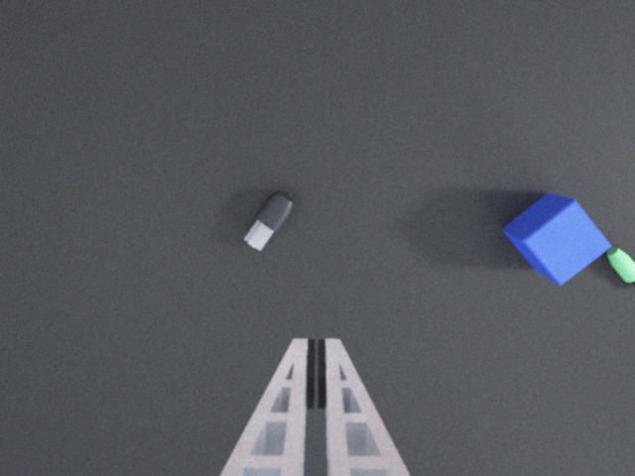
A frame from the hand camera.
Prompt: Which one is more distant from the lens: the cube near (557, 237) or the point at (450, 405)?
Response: The farther one is the point at (450, 405).

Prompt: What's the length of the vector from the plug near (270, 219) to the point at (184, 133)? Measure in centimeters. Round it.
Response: Somewhere around 7 centimeters.

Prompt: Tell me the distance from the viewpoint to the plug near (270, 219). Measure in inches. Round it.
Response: 11 inches from the camera.

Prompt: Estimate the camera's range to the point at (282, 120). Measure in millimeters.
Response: 274 millimeters from the camera.

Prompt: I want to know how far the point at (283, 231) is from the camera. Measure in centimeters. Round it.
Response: Estimated at 29 centimeters.

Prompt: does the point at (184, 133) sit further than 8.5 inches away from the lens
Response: yep

